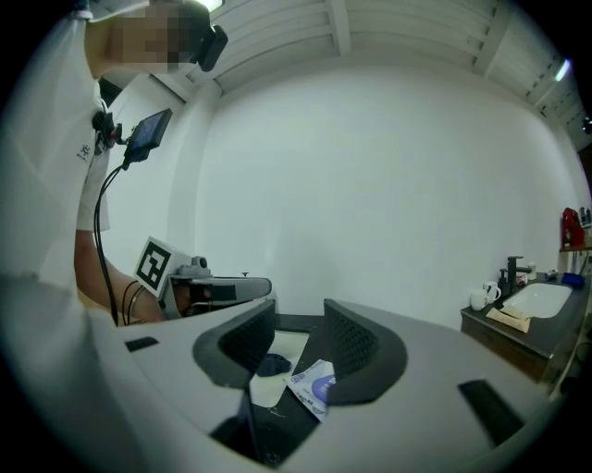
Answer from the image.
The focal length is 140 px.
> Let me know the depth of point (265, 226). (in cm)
68.5 cm
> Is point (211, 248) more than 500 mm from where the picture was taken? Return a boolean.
true
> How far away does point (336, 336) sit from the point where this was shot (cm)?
8.5 cm
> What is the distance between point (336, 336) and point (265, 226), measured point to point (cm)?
63.7 cm
